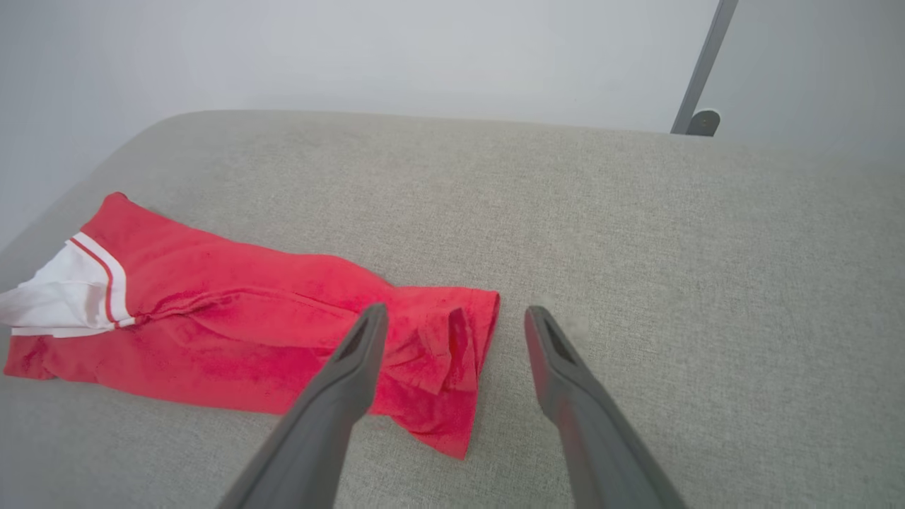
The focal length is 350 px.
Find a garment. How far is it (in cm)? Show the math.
Position in the image: (171, 313)
Opposite edges: (229, 408), (259, 247)
Apparent size = sqrt((259 - 229)^2 + (408 - 247)^2) = 164 px
Actual size: about 12.1 cm
Distance from the camera = focal length * actual size / apparent size = 350 * 12.1 / 164 = 25.8 cm
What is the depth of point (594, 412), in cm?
7.3
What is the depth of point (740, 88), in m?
0.53
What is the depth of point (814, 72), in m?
0.48
